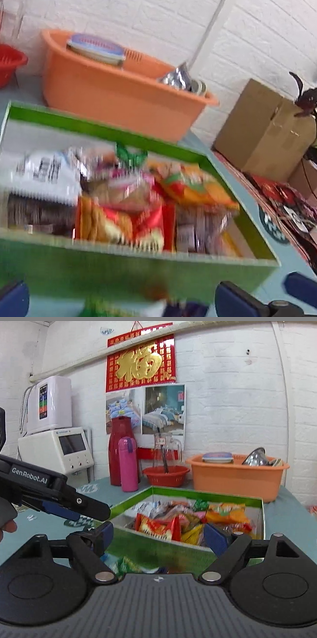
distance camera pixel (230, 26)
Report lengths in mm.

796 millimetres

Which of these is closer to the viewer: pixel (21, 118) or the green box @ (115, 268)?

the green box @ (115, 268)

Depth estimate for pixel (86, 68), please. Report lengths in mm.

451 millimetres

